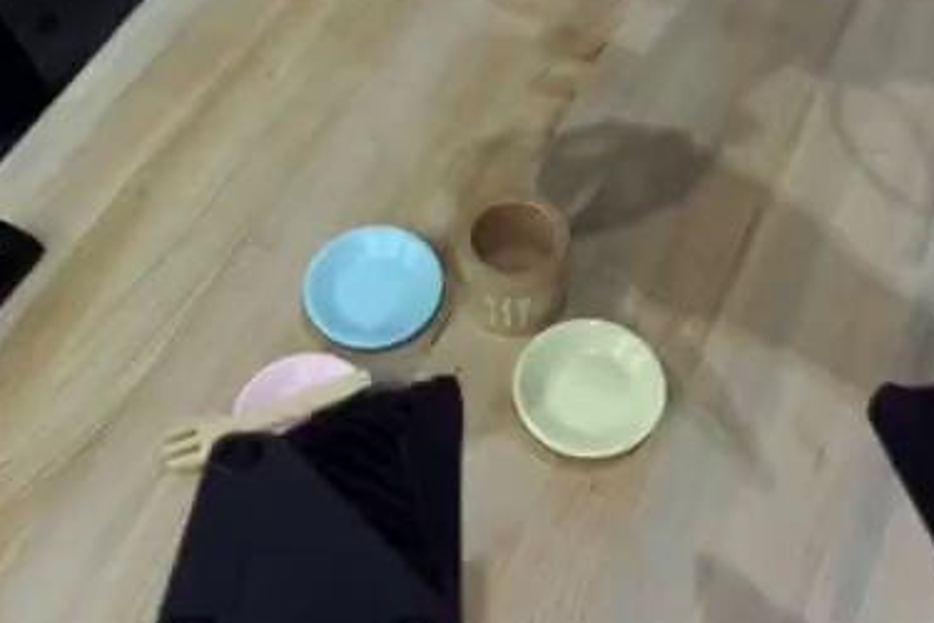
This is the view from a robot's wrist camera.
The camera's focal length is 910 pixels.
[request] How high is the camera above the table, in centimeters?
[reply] The camera is 45.3 cm above the table.
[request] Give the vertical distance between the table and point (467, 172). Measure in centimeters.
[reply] Relative to the table, the height of point (467, 172) is 0.0 cm.
